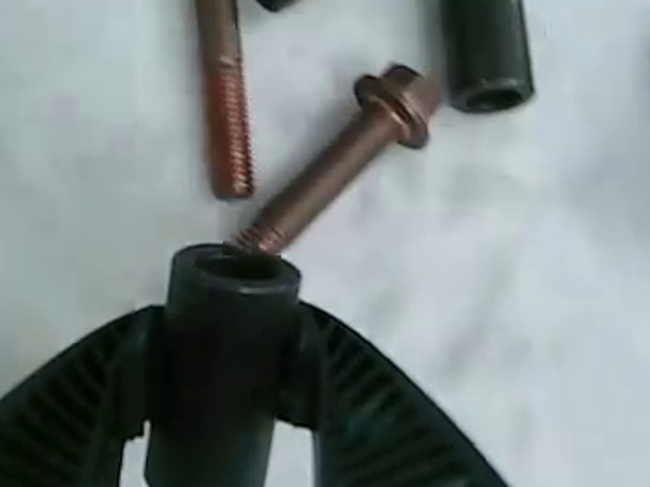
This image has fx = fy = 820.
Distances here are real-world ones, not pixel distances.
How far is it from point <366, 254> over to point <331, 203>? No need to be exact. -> 15 mm.
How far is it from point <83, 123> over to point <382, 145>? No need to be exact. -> 66 mm.
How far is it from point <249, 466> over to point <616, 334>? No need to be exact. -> 100 mm.
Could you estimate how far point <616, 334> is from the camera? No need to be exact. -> 190 mm.
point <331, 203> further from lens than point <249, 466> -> Yes.
